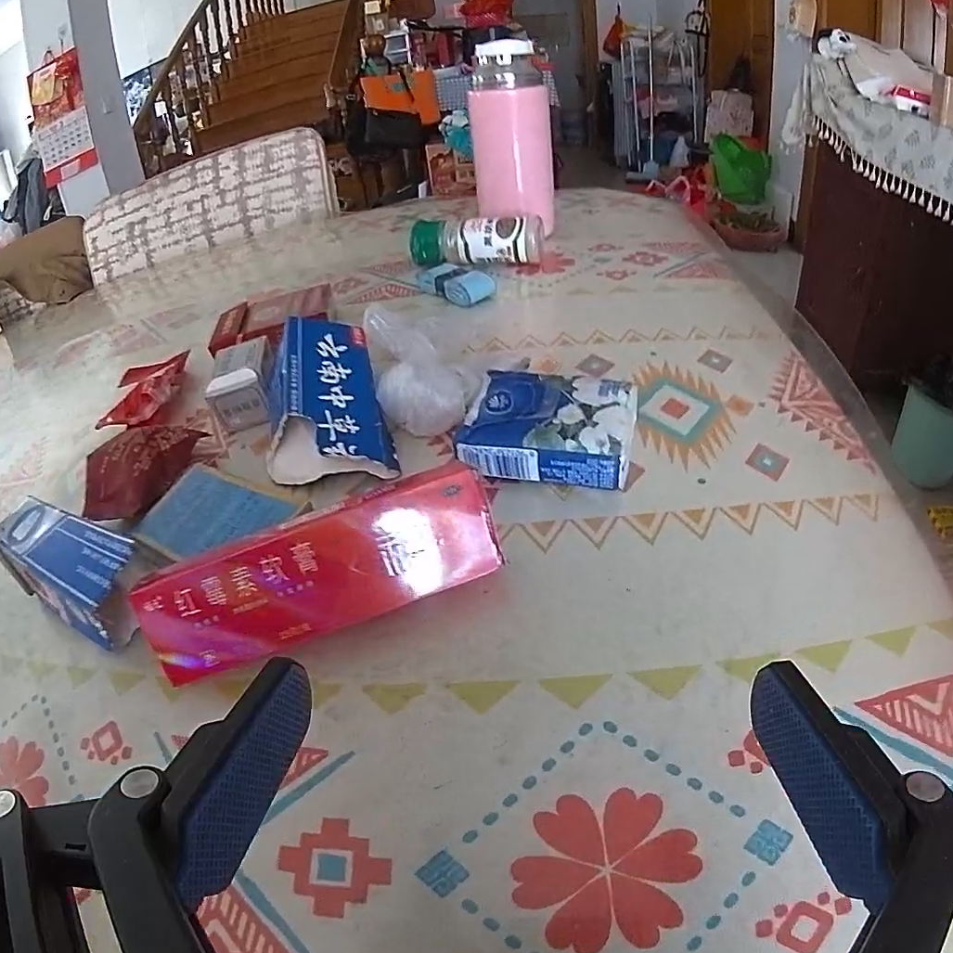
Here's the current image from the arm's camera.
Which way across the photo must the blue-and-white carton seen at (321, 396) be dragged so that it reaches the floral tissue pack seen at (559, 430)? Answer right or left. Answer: right
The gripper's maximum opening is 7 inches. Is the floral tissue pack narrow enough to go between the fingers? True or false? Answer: True.
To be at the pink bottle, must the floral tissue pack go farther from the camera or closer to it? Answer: farther
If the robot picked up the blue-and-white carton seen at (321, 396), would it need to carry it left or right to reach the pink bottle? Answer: right
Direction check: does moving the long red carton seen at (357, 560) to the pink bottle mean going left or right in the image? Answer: right
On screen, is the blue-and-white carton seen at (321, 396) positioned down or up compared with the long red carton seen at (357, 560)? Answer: up
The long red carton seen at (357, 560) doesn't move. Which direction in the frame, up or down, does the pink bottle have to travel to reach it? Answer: down
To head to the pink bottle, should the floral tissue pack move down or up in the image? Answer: up
